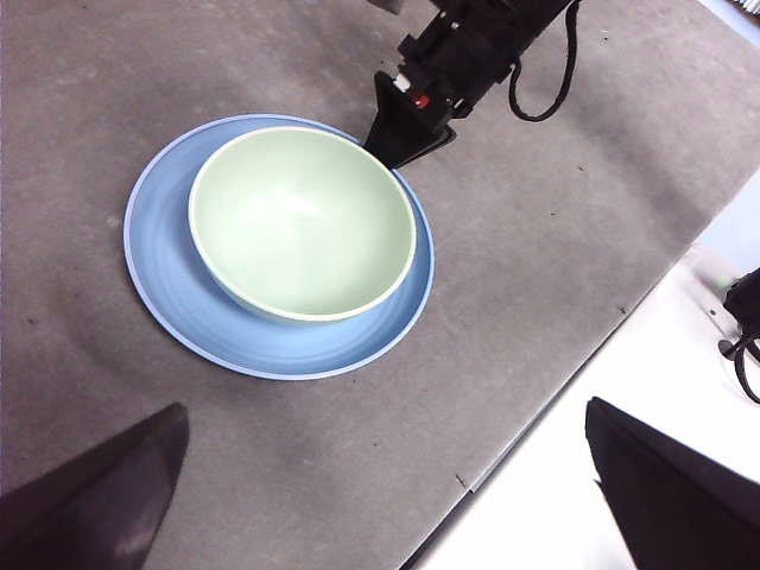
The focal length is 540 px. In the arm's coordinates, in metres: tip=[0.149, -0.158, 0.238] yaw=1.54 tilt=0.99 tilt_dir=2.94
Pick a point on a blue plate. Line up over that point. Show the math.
Blue plate: pixel (178, 290)
Going straight down, the gripper lands at: (293, 560)
Gap right in the picture ≈ -0.092 m
Gap up in the picture ≈ 0.155 m
Picture right, in the arm's axes = (cos(yaw), sin(yaw)) = (cos(1.54), sin(1.54)) = (0.031, 1.000)
Picture up, in the arm's axes = (-sin(yaw), cos(yaw)) = (-1.000, 0.031)
Move = gap right * picture right + gap up * picture up = -0.092 * (0.031, 1.000) + 0.155 * (-1.000, 0.031) = (-0.158, -0.087) m
New position = tip + move = (0.149, -0.158) + (-0.158, -0.087) = (-0.009, -0.245) m
Length of the move = sqrt((-0.158)^2 + (-0.087)^2) = 0.180 m
Lined up before the move (within 0.02 m)? 0.180 >= 0.02, so no
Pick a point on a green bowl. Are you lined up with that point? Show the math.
Green bowl: pixel (304, 232)
Going straight down, the gripper lands at: (293, 560)
Gap right in the picture ≈ -0.016 m, after correcting for the viewing angle (in raw pixels, the point is right of the landing spot)
Gap up in the picture ≈ 0.215 m
Picture right, in the arm's axes = (cos(yaw), sin(yaw)) = (cos(1.54), sin(1.54)) = (0.031, 1.000)
Picture up, in the arm's axes = (-sin(yaw), cos(yaw)) = (-1.000, 0.031)
Move = gap right * picture right + gap up * picture up = -0.016 * (0.031, 1.000) + 0.215 * (-1.000, 0.031) = (-0.215, -0.009) m
New position = tip + move = (0.149, -0.158) + (-0.215, -0.009) = (-0.066, -0.167) m
Length of the move = sqrt((-0.215)^2 + (-0.009)^2) = 0.215 m
Lined up (within 0.02 m)? 0.215 >= 0.02, so no
